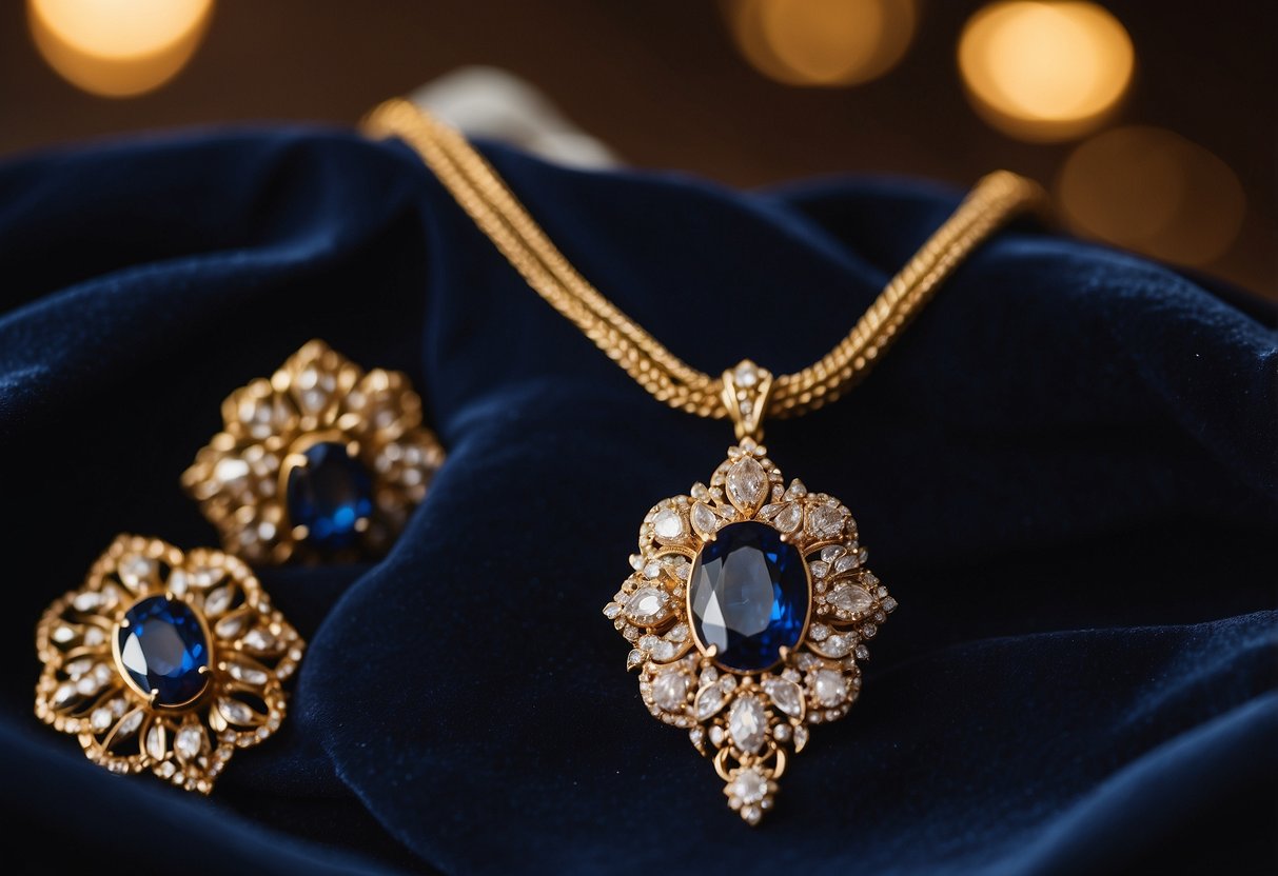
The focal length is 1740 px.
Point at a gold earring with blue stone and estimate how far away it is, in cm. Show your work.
Pixel: (166, 660)
Endpoints: (38, 655), (297, 665)
Size in pixels = √((297 − 38)² + (665 − 655)²) = 259 px
True size ≈ 3.0 cm
Distance from the camera = focal length × true size ÷ size in pixels = 1740 × 3.0 ÷ 259 = 20.2 cm
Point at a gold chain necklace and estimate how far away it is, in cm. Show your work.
Pixel: (738, 538)
Endpoints: (410, 103), (804, 742)
Size in pixels = √((804 − 410)² + (742 − 103)²) = 751 px
True size ≈ 8.5 cm
Distance from the camera = focal length × true size ÷ size in pixels = 1740 × 8.5 ÷ 751 = 19.7 cm
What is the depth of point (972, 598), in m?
0.215
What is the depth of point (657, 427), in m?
0.224
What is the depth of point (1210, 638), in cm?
18.8
